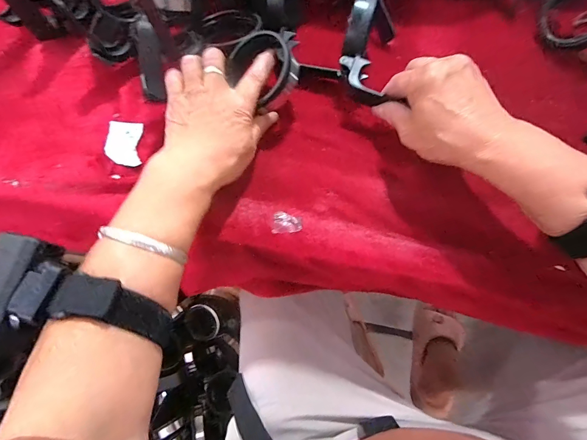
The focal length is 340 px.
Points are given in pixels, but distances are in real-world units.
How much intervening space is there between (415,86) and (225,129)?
0.153m

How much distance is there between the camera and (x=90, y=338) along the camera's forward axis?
0.188 meters

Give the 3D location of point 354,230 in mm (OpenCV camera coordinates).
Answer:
(54, 9, 306)

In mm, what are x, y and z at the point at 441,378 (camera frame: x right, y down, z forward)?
(293, 315, 681)

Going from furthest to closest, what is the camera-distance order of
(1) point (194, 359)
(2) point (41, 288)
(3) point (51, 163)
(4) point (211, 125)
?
(1) point (194, 359) → (3) point (51, 163) → (4) point (211, 125) → (2) point (41, 288)

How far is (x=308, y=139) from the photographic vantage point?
33.9cm

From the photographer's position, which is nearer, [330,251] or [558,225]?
[558,225]

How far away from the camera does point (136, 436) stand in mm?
200

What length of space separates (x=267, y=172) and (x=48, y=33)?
28.1cm

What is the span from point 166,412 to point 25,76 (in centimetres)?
53.9

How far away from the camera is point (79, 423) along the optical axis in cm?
17.1

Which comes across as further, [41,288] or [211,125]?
[211,125]

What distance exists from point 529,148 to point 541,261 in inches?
4.49

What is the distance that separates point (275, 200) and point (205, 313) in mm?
457

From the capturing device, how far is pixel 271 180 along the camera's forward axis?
1.068 ft

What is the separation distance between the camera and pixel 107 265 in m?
0.210

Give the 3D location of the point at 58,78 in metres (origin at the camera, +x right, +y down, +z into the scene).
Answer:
(-0.256, -0.154, 0.374)

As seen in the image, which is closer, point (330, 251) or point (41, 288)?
point (41, 288)

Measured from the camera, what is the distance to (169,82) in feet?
1.014

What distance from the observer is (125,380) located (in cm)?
19.3

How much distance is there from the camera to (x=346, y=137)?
0.336 meters

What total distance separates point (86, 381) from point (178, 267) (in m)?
0.083

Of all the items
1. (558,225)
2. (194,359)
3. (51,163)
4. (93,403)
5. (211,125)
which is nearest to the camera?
(93,403)
